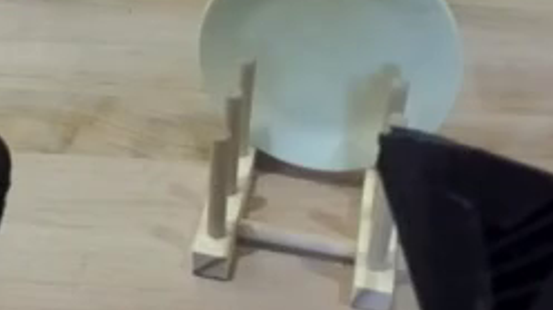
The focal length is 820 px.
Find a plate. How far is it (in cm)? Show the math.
Pixel: (324, 12)
Endpoints: (201, 54), (460, 54)
Size in pixels = 460 - 201 = 259 px
Real size ≈ 10.9 cm
Distance from the camera = focal length × real size / size in pixels = 820 × 10.9 / 259 = 34.5 cm
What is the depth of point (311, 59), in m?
0.356
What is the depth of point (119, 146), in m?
0.410
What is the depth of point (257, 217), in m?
0.372
